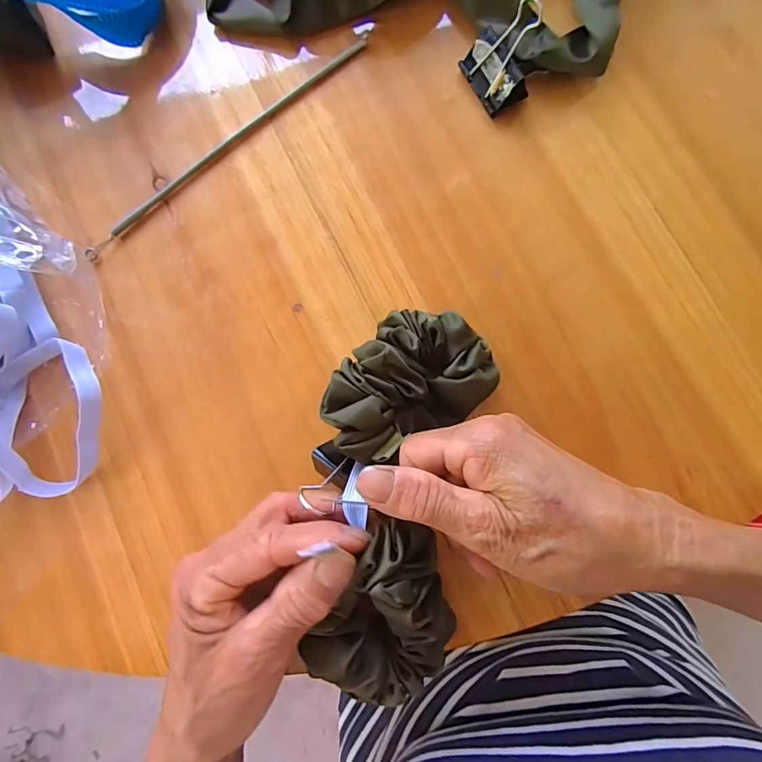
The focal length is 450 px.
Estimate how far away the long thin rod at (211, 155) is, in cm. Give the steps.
Opposite edges: (87, 257), (367, 36)
Real size ~ 22.6 cm
Size in pixels = sqrt((367 - 87)**2 + (257 - 36)**2) = 357 px
Depth = focal length * real size / size in pixels = 450 * 22.6 / 357 = 28.5 cm
